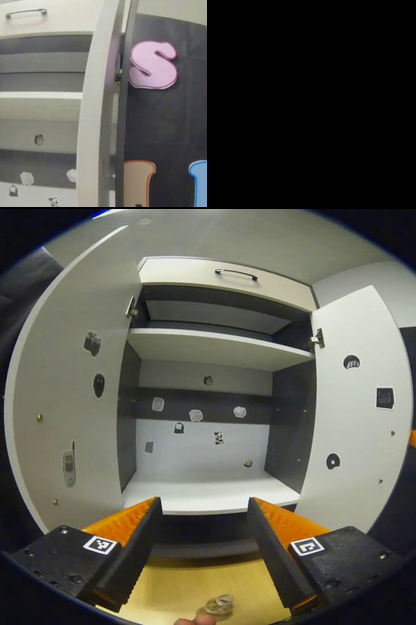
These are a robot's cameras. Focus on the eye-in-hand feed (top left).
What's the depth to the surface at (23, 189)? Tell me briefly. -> About 64.7 cm.
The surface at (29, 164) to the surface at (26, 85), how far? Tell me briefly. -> 29.2 cm or so.
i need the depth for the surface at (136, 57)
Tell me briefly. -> That's 82.2 cm.
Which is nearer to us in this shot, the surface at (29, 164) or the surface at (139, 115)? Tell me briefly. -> The surface at (29, 164), by the look of it.
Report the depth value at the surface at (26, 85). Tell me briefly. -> 74.0 cm, roughly.
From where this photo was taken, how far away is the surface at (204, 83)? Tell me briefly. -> Estimated at 81.9 cm.
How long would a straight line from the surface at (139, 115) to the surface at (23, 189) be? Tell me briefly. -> They're about 49.2 cm apart.
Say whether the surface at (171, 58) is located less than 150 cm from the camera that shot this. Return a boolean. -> true
